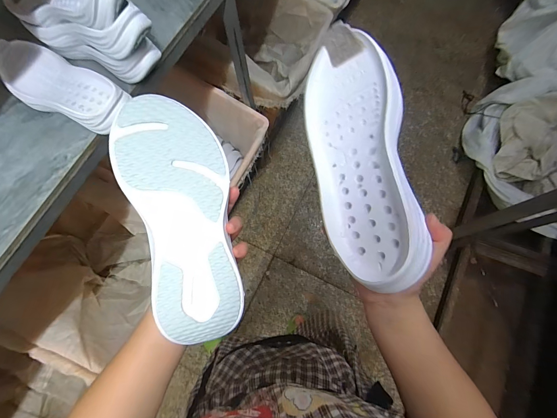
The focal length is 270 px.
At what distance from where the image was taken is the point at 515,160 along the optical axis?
1.26m

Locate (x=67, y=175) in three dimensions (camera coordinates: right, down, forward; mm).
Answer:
(-355, -57, 460)

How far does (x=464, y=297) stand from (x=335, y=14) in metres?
1.45

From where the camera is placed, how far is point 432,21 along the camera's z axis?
1.81 m

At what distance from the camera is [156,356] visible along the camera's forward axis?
0.31 m

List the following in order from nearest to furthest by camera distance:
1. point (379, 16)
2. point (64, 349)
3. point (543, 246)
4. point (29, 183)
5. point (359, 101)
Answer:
point (359, 101) < point (29, 183) < point (64, 349) < point (543, 246) < point (379, 16)

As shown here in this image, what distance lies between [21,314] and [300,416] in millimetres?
926

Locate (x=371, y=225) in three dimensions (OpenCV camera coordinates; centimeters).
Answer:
(9.3, 1.6, 27.4)

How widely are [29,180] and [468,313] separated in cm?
165.3

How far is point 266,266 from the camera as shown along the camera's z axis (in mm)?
1327

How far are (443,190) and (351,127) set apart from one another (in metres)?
1.40

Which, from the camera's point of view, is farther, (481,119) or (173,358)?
(481,119)

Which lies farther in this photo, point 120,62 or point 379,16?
point 379,16

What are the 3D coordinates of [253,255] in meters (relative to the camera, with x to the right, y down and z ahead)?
(-0.123, 0.226, 1.339)

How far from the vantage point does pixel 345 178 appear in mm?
296

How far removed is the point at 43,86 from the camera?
48.8 centimetres

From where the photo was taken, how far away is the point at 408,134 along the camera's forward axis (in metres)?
1.56

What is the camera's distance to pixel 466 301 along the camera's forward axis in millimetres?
1319

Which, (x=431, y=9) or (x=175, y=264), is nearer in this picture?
(x=175, y=264)

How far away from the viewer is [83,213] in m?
1.07

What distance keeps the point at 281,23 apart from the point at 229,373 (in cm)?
137.7

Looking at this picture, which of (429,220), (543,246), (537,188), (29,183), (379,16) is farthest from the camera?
(379,16)

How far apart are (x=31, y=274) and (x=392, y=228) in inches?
38.82
